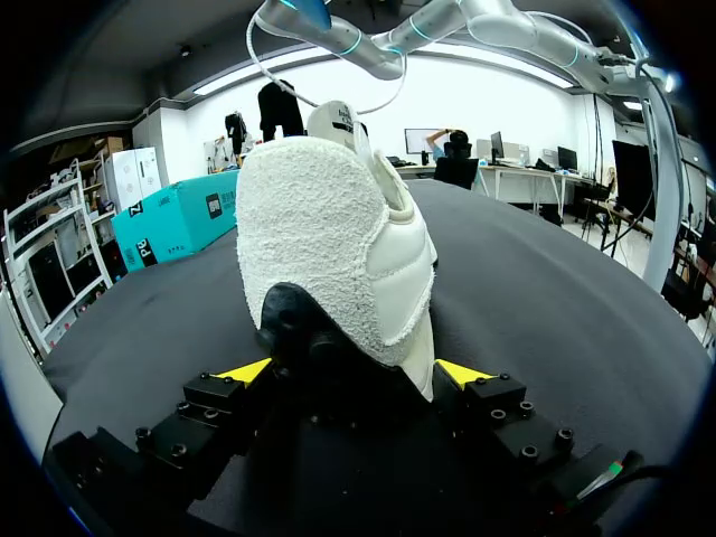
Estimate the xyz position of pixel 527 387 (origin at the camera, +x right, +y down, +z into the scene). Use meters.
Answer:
(0.092, 0.061, 0.091)

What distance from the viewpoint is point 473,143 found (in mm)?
2744

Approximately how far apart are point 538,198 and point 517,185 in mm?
539

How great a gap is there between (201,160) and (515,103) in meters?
5.045

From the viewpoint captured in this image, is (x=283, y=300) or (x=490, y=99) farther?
(x=490, y=99)

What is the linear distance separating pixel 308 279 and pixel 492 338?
0.412ft

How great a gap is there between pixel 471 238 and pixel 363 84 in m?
3.288

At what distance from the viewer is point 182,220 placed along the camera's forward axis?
1.202ft

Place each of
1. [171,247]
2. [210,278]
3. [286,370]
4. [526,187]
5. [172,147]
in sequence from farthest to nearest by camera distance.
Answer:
1. [526,187]
2. [172,147]
3. [171,247]
4. [210,278]
5. [286,370]

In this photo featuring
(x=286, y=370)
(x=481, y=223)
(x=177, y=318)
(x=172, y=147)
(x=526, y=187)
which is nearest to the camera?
(x=286, y=370)

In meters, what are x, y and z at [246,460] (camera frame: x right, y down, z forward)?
(-0.042, 0.071, 0.062)

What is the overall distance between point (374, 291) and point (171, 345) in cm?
20.0

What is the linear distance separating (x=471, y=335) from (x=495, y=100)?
402.1 centimetres

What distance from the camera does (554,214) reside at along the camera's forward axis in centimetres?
247.3

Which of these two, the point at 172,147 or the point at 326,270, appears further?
the point at 172,147

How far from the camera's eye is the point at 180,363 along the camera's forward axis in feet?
0.452

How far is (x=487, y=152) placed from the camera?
2745 mm

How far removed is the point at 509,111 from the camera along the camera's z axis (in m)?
2.418

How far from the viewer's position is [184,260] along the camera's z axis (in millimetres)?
380

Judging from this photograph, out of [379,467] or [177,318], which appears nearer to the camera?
[379,467]

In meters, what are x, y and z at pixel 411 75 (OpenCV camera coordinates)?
(0.754, -2.721, 2.316)

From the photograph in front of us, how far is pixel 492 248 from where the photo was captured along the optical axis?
24.4 centimetres

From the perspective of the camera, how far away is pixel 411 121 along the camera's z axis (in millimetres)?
2638
